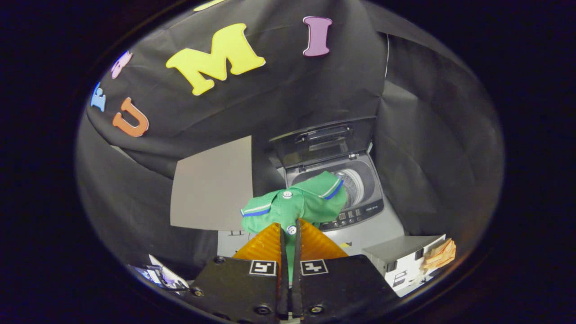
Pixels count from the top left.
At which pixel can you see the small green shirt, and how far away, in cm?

x=297, y=204, 15 cm

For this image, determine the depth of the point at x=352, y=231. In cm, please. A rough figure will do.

I'd estimate 100 cm.

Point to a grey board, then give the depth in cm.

x=211, y=184, 39 cm

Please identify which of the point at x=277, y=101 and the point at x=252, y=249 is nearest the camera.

That would be the point at x=252, y=249.

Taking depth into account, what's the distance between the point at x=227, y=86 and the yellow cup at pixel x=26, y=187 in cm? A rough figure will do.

I can't tell, because I don't see any yellow cup.

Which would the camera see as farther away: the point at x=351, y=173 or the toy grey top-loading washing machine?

The toy grey top-loading washing machine is further.

